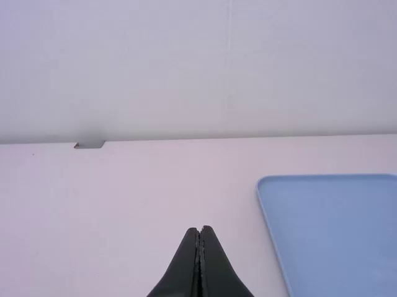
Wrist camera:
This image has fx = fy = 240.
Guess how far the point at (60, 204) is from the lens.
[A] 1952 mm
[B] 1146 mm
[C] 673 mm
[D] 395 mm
[D]
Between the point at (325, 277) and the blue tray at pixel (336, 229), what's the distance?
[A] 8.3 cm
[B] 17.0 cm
[A]
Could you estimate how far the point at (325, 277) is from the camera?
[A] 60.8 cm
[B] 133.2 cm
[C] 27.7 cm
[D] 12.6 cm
[C]
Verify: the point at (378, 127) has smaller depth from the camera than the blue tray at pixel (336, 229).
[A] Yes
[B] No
[B]
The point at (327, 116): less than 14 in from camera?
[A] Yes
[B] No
[B]
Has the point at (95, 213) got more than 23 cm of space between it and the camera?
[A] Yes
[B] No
[A]
